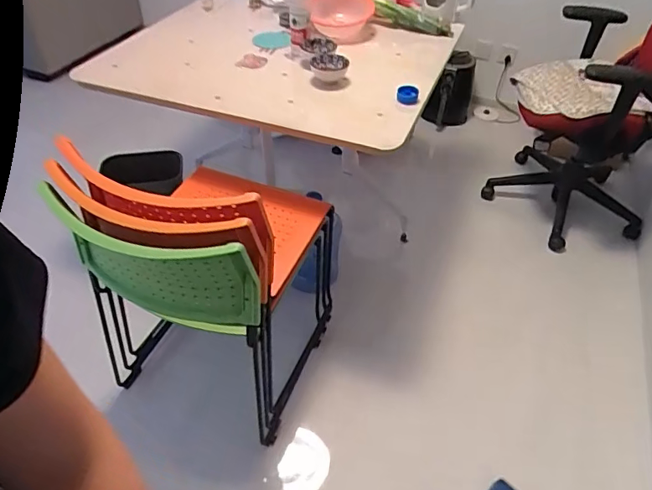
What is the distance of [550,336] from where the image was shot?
193.5 cm

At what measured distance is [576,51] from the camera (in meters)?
2.128

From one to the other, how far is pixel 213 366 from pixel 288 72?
879mm

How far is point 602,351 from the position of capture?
72.25 inches

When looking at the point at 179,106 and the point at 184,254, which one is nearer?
the point at 184,254

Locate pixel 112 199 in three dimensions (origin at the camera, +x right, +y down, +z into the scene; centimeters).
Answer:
(-39.9, -8.5, 91.7)

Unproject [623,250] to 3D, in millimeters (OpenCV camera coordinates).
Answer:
(1201, 22, 1976)

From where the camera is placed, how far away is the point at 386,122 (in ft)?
4.170

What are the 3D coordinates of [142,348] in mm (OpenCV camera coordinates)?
(-549, 309, 1464)

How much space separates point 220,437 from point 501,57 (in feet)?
6.835

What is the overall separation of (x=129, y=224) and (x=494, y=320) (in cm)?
164.1

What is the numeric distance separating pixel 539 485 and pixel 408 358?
0.503m

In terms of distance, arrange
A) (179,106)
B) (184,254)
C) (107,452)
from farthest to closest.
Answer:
(179,106) > (184,254) > (107,452)

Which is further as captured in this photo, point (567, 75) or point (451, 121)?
point (451, 121)

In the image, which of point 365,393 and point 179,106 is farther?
point 365,393

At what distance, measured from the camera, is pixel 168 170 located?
1.711 metres

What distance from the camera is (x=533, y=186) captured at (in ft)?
6.796

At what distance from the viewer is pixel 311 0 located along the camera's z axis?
58.27 inches

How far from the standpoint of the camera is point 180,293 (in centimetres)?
99.2

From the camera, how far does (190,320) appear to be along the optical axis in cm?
107.5

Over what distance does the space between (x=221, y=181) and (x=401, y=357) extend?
809mm

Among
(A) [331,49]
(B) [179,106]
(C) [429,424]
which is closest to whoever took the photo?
(B) [179,106]

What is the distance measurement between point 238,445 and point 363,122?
0.943 meters
